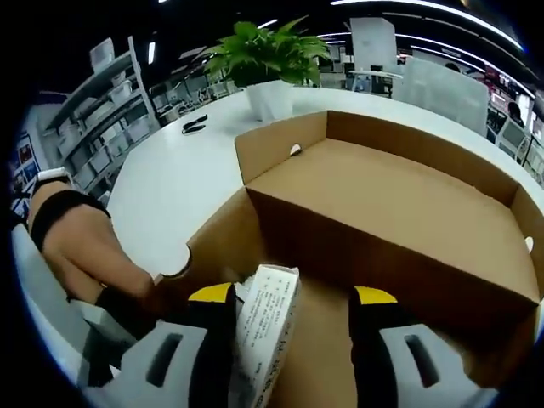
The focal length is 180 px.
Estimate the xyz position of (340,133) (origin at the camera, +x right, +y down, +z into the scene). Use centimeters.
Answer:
(7.2, -9.6, 21.2)

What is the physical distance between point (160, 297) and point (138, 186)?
0.511 metres

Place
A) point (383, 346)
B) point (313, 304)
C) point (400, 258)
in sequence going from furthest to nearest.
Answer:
point (313, 304) > point (400, 258) > point (383, 346)

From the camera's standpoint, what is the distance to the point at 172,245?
0.227m

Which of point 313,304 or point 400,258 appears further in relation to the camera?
point 313,304

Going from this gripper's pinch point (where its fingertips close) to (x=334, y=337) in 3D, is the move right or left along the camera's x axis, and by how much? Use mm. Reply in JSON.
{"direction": "right", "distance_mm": 31}

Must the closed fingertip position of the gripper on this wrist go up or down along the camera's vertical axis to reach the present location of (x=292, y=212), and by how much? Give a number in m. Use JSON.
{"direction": "up", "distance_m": 0.052}

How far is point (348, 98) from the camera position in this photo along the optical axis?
0.617 metres

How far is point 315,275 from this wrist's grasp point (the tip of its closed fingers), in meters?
0.042

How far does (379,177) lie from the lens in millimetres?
138

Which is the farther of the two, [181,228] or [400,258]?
[181,228]

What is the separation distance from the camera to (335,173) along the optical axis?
14.3cm

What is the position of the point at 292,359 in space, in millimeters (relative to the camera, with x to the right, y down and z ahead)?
(7, 130, 112)

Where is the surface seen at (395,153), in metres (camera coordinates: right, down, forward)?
(0.135, -0.066, 0.181)

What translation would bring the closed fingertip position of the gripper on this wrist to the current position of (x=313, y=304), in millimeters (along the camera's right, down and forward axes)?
(15, 34, 18)

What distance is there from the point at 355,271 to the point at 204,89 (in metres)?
6.083

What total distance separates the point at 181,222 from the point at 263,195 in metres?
0.205

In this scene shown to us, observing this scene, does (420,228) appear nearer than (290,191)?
Yes

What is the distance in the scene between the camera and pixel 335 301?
0.143 meters

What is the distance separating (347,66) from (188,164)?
529.0 cm

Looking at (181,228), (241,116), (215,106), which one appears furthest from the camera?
(215,106)

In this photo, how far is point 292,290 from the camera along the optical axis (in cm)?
9.0

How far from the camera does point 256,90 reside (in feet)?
1.389

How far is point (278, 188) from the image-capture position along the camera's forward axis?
5.12 inches

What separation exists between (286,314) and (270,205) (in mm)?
75

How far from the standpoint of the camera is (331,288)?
6.00 inches

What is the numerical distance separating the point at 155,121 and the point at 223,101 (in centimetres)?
104.5
